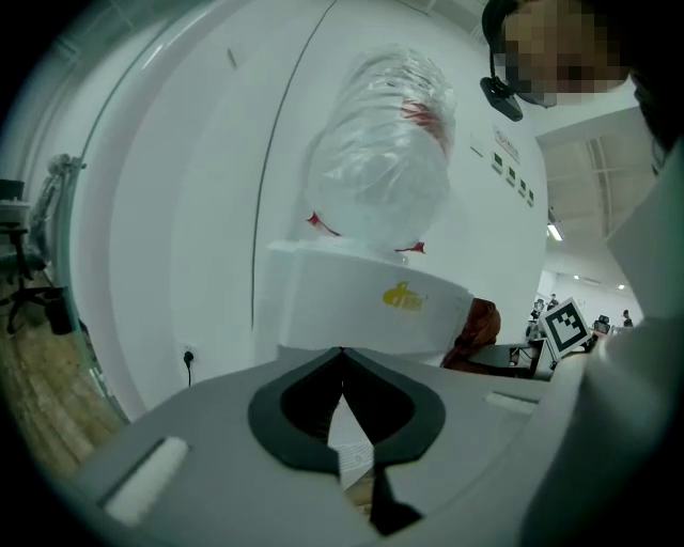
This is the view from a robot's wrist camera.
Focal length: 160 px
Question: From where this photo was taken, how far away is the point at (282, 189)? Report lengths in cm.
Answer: 38.6 cm.

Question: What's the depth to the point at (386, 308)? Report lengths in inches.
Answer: 6.3 in.

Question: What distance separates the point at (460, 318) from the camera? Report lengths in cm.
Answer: 20.1 cm.

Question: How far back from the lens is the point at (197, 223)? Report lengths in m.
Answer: 0.366 m.

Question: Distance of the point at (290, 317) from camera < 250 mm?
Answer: Yes.

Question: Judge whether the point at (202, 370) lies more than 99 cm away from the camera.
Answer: No.

